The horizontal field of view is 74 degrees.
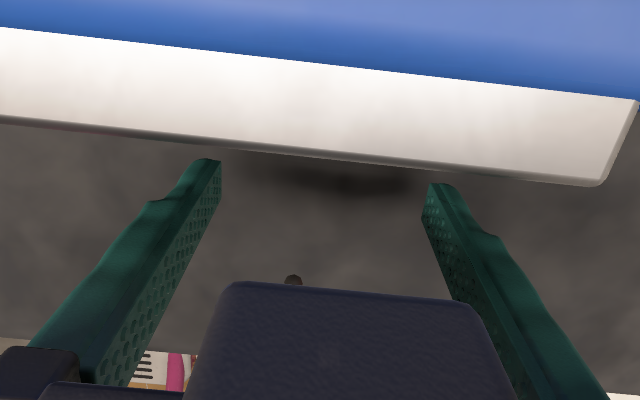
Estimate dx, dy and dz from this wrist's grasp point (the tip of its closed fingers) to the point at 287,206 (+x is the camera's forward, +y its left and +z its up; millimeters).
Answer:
(39, 18, -7)

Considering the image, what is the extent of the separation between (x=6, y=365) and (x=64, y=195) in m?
0.158

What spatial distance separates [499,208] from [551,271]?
5.1 cm

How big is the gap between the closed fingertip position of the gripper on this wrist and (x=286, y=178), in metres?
0.037

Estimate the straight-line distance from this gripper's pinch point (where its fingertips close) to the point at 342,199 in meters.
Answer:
0.038

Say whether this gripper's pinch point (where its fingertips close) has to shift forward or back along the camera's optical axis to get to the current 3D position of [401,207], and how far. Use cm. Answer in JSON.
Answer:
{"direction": "forward", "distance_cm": 3.8}

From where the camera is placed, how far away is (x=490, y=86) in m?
0.075

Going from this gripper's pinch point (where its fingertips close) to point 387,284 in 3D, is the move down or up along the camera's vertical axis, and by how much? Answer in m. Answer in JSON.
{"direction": "down", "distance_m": 0.049}

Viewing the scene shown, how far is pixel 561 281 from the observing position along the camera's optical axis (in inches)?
8.86

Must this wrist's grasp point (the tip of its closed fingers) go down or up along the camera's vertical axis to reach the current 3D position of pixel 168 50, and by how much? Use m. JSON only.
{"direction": "up", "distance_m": 0.022}

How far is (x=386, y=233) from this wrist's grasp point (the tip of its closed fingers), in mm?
59

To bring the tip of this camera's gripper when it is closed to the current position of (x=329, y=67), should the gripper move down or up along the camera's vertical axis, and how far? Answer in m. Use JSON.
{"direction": "up", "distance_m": 0.020}

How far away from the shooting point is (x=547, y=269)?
0.222 m

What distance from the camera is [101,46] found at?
0.241ft

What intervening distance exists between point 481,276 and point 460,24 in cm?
6.9

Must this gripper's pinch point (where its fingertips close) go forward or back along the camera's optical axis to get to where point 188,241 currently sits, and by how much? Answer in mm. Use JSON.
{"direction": "back", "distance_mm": 44}

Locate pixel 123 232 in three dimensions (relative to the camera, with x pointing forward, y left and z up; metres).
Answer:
(0.112, 0.052, -0.009)

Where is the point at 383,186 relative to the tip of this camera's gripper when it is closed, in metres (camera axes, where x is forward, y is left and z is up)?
(0.033, -0.029, 0.003)

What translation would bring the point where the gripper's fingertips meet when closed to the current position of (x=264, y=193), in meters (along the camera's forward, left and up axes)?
(0.036, 0.028, -0.001)

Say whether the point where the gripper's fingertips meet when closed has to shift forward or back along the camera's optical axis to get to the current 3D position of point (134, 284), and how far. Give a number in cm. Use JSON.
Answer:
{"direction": "back", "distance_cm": 7.3}
